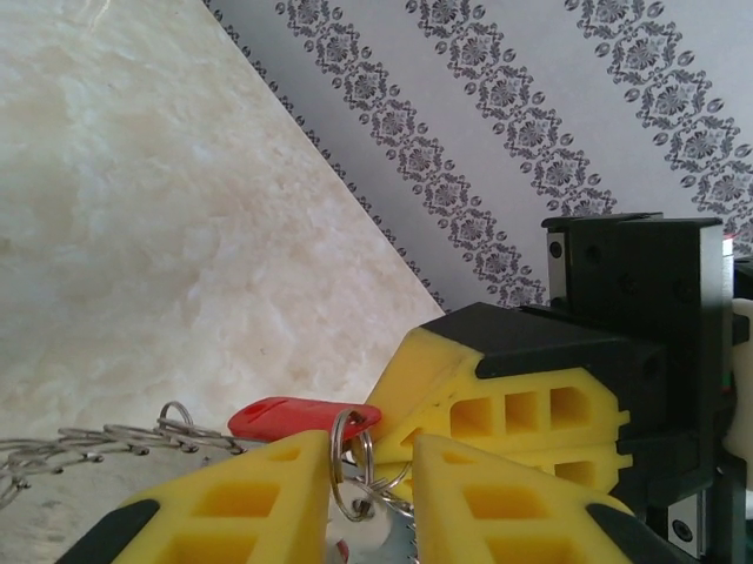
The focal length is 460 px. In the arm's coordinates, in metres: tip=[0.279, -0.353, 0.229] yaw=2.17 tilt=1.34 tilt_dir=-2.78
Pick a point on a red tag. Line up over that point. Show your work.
Red tag: pixel (301, 416)
Spot straight below the gripper: below the picture
Offset right in the picture ≈ -0.002 m
Offset up in the picture ≈ 0.016 m
Picture right, in the arm's axes = (cos(yaw), sin(yaw)) = (cos(2.17), sin(2.17)) = (-0.564, 0.826)
Picture up, in the arm's axes = (-sin(yaw), cos(yaw)) = (-0.826, -0.564)
Move = offset right × picture right + offset up × picture up = -0.002 × (-0.564, 0.826) + 0.016 × (-0.826, -0.564) = (-0.012, -0.011) m
Goal = tip + move = (0.279, -0.353) + (-0.012, -0.011) = (0.267, -0.364) m
Distance to move = √((-0.012)² + (-0.011)²) = 0.016 m
Lined up before the move (within 0.02 m)? 0.016 < 0.02, so yes
